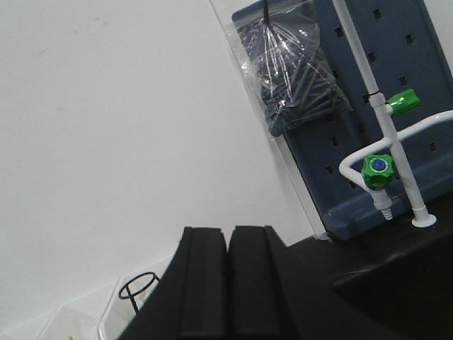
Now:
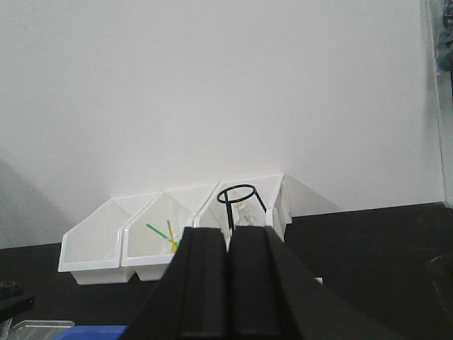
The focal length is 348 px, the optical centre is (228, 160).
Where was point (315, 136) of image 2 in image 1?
[198, 209]
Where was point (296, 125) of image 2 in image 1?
[179, 203]
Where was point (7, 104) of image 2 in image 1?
out of view
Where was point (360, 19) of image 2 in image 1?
[207, 108]
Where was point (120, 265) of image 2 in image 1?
out of view
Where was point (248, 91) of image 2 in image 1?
[128, 183]
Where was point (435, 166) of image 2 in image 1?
[298, 209]
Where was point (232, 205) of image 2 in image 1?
[135, 297]
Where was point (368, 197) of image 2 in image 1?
hidden
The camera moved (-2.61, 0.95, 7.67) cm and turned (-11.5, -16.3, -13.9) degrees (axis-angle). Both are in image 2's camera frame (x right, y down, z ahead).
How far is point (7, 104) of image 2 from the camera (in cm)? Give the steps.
In image 1: out of view, so can't triangulate
Depth by eye ≈ 92.9 cm
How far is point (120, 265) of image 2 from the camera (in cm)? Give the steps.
In image 1: out of view, so can't triangulate
Depth by eye ≈ 70.6 cm
